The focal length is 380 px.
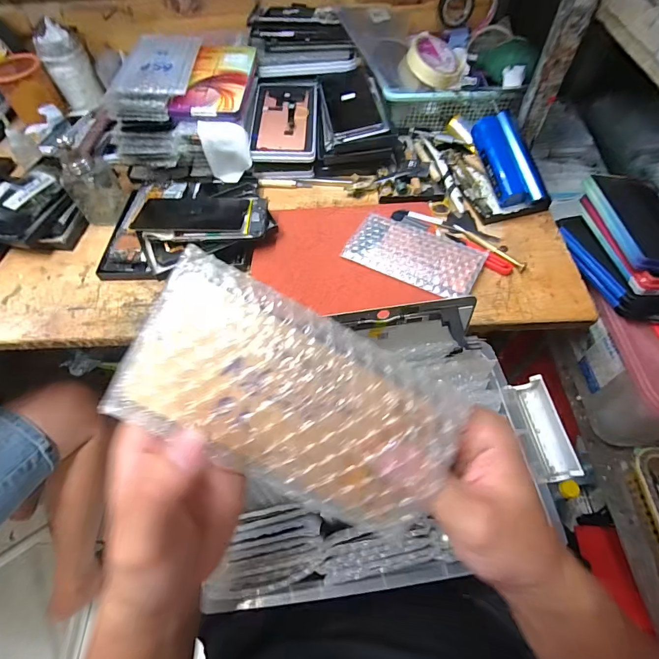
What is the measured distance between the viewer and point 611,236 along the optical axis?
476 mm

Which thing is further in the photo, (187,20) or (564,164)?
(564,164)

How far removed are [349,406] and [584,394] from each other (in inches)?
20.70

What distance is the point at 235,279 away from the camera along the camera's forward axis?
0.633 ft

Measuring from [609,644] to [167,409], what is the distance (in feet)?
0.904

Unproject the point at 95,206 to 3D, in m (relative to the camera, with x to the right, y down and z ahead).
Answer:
(-0.343, -0.180, 0.556)

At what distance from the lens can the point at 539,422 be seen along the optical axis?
1.189 feet

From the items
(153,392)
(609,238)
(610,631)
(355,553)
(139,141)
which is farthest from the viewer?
(139,141)

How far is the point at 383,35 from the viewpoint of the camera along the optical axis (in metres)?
0.611

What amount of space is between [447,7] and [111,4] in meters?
0.537

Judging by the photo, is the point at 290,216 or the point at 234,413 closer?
the point at 234,413

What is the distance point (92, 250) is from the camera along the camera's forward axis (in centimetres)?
54.0

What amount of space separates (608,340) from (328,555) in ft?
1.465

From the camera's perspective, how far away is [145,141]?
0.546m

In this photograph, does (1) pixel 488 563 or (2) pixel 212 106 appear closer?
(1) pixel 488 563

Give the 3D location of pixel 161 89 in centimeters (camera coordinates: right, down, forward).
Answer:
(-22.0, -31.4, 49.6)

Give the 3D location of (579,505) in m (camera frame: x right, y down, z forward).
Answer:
(0.549, 0.387, 0.834)

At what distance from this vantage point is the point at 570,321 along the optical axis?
443 millimetres

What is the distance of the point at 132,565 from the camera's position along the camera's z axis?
0.546ft

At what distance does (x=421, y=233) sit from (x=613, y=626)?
42.1 centimetres

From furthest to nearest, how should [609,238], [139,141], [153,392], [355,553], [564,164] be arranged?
[564,164], [139,141], [609,238], [355,553], [153,392]

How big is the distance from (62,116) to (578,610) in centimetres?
93.5

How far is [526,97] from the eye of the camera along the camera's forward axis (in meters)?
0.513
